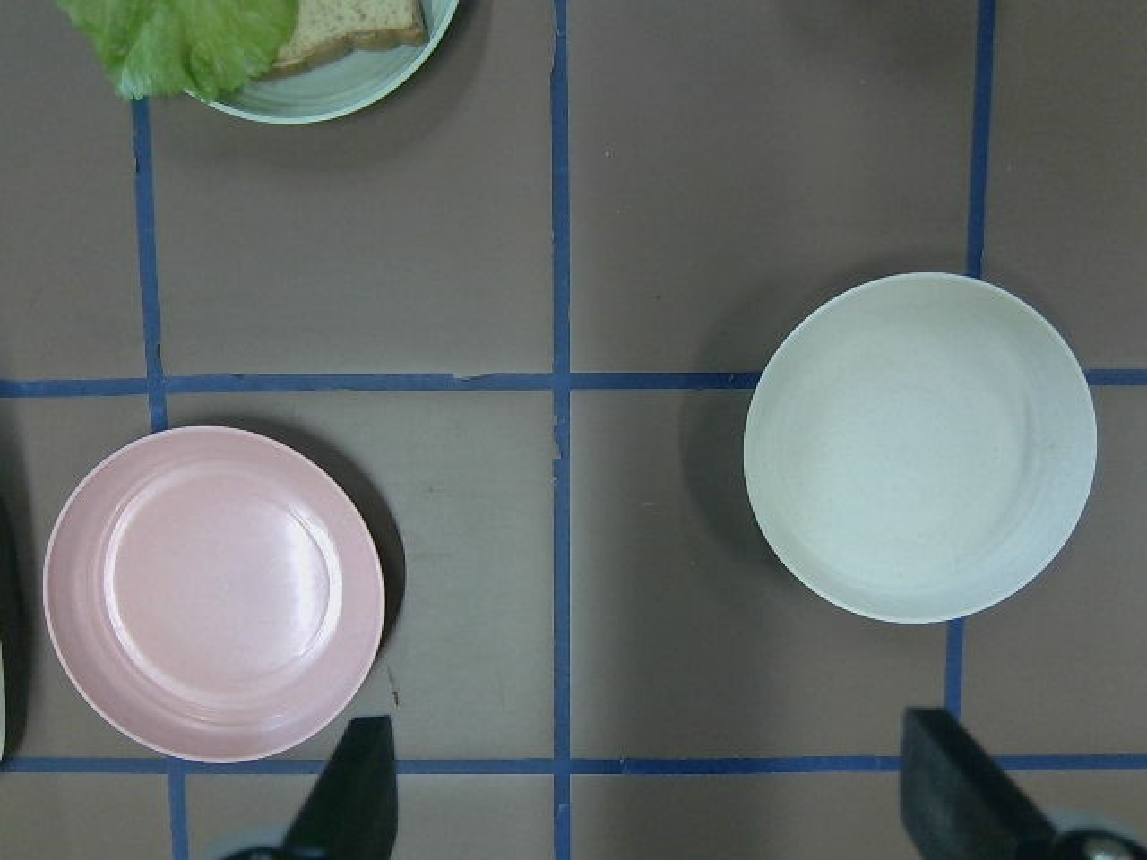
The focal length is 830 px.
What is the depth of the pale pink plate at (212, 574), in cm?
49.3
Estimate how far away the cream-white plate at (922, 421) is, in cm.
47.3
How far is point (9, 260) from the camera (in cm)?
49.4
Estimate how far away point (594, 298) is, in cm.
49.4
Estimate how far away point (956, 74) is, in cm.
48.1
